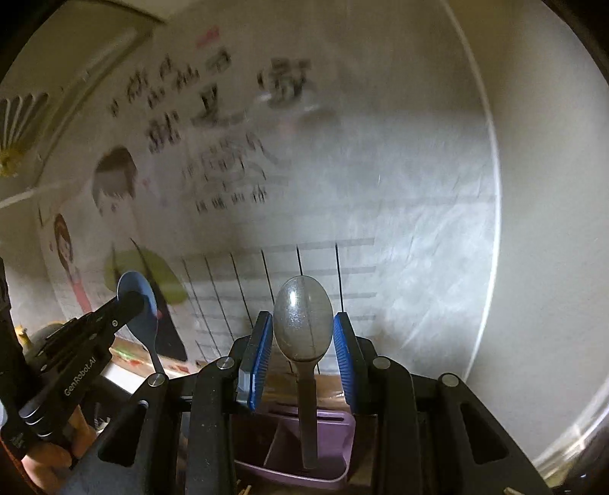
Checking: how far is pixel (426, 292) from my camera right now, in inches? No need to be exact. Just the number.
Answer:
9
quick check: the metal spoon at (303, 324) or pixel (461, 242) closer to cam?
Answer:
metal spoon at (303, 324)
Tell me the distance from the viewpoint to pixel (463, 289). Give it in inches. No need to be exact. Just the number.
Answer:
9
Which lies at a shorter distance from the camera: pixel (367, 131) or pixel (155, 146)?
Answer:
pixel (367, 131)
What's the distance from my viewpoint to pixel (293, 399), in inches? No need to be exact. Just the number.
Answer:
13
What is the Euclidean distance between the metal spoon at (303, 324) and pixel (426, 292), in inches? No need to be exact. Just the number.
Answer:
7
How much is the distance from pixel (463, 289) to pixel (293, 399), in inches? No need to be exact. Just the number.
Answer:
12
